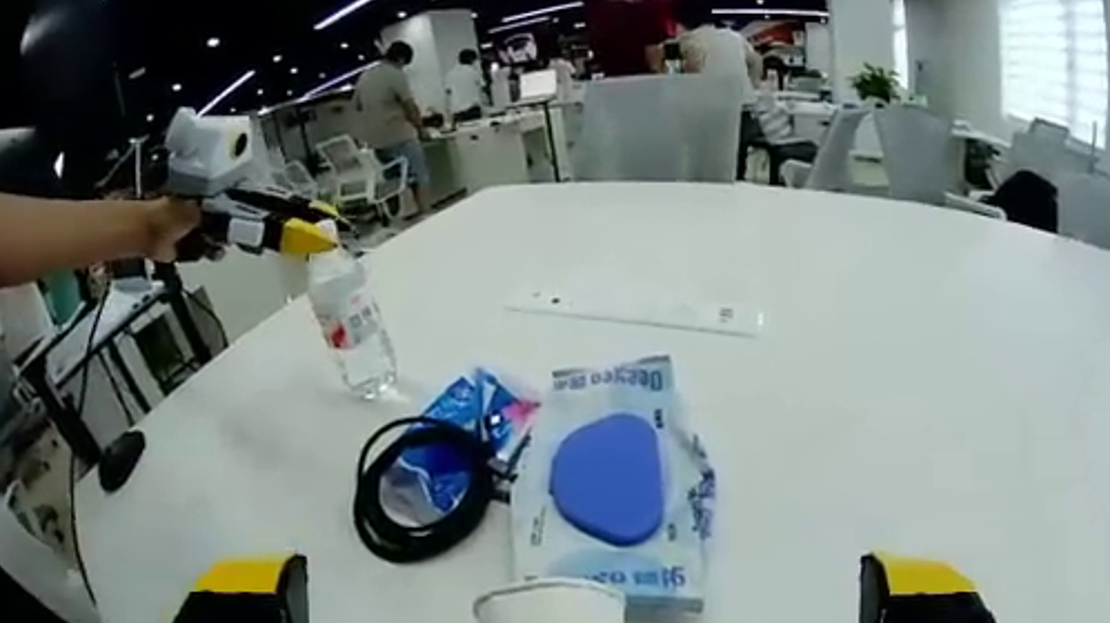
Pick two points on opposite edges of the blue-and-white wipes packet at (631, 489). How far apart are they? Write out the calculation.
Actual span ≈ 14.3 cm
Endpoints: (512, 489), (715, 489)
Span in the image = 715 - 512 = 203 px
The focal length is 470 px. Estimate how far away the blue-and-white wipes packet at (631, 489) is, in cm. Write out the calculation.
Distance = focal length * actual span / span in the image = 470 * 14.3 / 203 = 33.1 cm
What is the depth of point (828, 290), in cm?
53.4
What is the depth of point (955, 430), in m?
0.31
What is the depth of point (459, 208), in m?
1.09
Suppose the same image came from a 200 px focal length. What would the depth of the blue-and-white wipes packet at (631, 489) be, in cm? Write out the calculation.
Distance = focal length * actual span / span in the image = 200 * 14.3 / 203 = 14.1 cm
